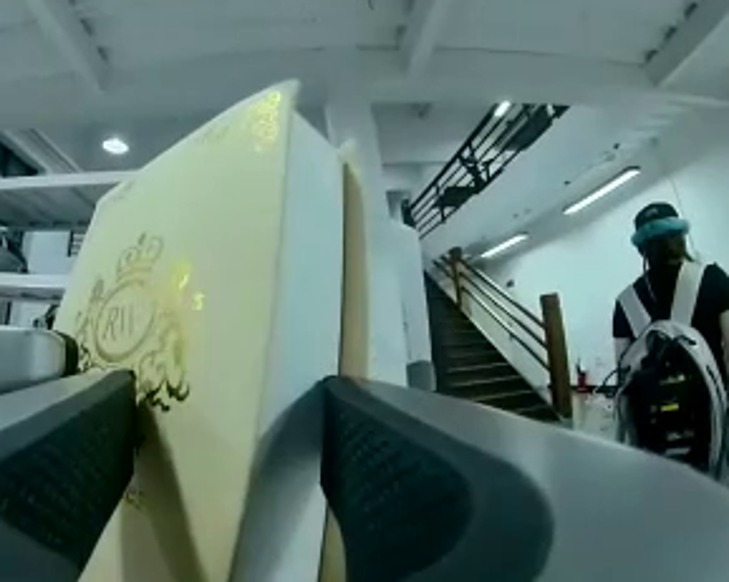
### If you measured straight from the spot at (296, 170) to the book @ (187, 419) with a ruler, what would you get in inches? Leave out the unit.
2.9

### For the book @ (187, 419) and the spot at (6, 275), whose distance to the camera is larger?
spot at (6, 275)

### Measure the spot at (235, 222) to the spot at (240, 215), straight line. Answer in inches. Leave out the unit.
0.1

